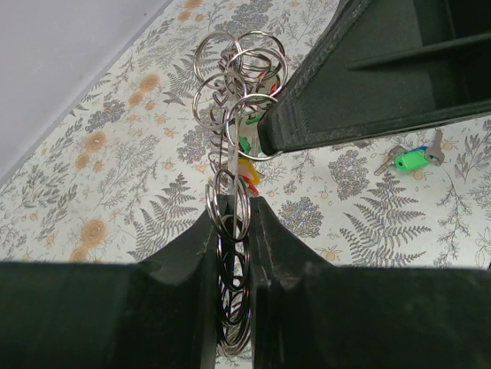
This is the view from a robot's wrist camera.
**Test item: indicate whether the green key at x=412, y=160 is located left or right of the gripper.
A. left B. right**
B

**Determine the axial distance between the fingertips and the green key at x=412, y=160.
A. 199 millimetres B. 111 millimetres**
A

